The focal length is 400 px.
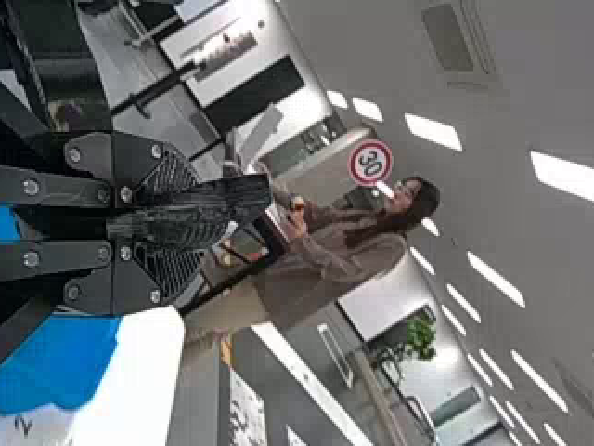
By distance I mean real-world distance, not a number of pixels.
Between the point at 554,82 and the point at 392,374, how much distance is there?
7.746 metres

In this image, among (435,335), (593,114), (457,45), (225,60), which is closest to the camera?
(593,114)

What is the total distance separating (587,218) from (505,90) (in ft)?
3.708

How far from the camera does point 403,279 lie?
8.687 m

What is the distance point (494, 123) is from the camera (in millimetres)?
3294

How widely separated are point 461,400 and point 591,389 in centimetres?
479.8

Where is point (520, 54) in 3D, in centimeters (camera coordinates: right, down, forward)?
(146.9, -110.6, 251.0)

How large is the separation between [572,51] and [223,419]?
2913mm

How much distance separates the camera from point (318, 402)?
4.279 m

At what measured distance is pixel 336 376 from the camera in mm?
5779

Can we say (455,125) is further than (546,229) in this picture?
Yes

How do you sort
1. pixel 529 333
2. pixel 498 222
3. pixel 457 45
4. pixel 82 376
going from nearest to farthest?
pixel 82 376
pixel 457 45
pixel 498 222
pixel 529 333

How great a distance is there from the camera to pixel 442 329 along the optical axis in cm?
885.8

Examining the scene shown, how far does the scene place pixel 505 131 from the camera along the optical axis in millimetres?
3190

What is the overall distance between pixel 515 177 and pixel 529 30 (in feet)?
4.900

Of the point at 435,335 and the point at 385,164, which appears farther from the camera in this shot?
the point at 435,335

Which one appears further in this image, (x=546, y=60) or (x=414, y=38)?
(x=414, y=38)

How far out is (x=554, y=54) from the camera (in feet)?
7.358

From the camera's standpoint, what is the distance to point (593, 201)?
2.629m

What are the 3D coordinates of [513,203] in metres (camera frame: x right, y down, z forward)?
(2.129, -0.191, 3.788)

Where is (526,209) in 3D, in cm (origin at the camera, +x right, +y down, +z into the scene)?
(215.8, -13.1, 361.0)

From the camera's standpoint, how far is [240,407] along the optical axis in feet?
8.892

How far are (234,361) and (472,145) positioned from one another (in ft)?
9.911
